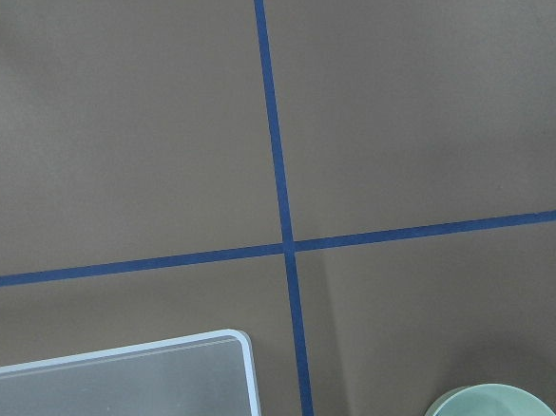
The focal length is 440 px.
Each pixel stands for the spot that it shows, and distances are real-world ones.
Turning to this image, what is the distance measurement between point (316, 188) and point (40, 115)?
11.41 inches

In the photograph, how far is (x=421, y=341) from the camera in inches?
15.71

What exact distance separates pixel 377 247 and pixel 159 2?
341 millimetres

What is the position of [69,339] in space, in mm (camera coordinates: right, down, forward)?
(-193, 122, 407)

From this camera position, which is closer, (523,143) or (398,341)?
(398,341)

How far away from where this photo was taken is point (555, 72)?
0.442 m

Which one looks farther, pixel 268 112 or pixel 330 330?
pixel 268 112

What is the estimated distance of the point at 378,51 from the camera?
45.2cm

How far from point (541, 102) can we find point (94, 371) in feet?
1.634

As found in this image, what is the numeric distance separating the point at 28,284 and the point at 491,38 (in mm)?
518

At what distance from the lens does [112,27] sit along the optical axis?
1.529 ft

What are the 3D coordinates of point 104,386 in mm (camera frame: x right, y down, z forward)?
(-158, 162, 398)

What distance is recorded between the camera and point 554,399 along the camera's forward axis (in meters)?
0.388

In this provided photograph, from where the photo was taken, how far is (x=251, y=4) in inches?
18.37

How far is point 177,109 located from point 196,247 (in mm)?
141

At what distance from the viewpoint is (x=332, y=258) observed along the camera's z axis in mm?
415

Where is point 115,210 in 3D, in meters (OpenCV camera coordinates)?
(-0.158, 0.002, 0.429)

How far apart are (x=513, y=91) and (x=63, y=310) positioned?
485 millimetres

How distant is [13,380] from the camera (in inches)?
15.77

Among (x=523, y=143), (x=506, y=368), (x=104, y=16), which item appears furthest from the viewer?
(x=104, y=16)

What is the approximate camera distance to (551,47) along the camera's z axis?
1.469ft

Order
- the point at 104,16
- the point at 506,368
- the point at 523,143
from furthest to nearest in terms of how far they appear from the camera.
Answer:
the point at 104,16 > the point at 523,143 > the point at 506,368
